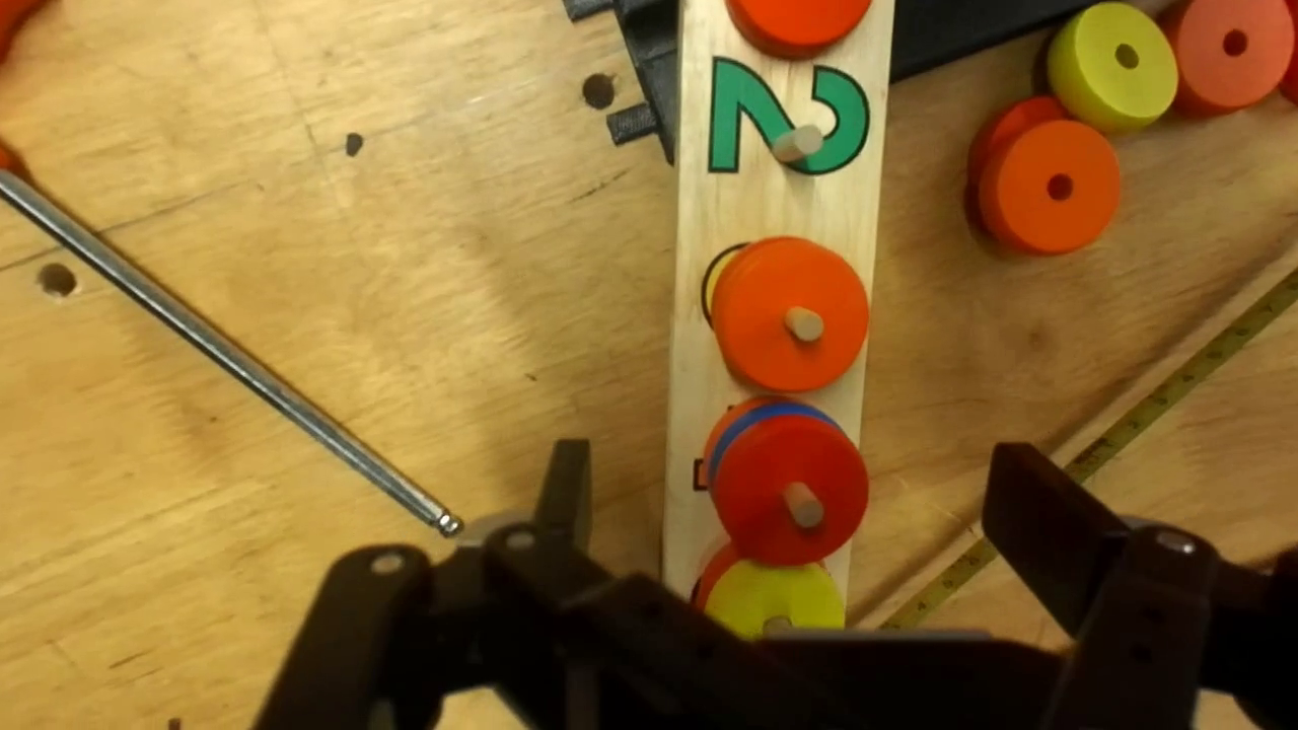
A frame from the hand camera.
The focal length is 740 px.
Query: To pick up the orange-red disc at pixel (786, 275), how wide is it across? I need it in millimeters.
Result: Maybe 37mm.
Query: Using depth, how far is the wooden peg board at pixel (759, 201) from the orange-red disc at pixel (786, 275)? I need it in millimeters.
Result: Best guess: 27mm.
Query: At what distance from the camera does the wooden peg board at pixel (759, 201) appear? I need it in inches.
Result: Roughly 7.5in.
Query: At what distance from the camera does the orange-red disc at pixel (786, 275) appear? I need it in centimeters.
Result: About 17.6cm from the camera.
